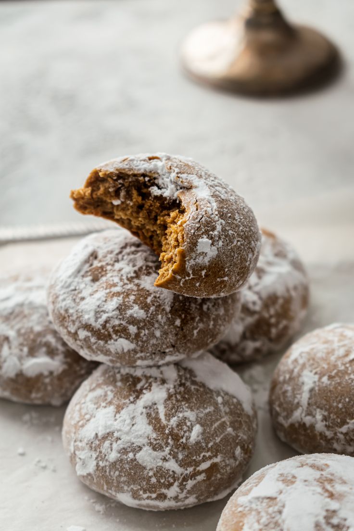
the cookie stack at pixel (157, 332) range from camera (centimetres): 29.7
real length of the cookie stack at pixel (157, 332) (centimetres): 11.0
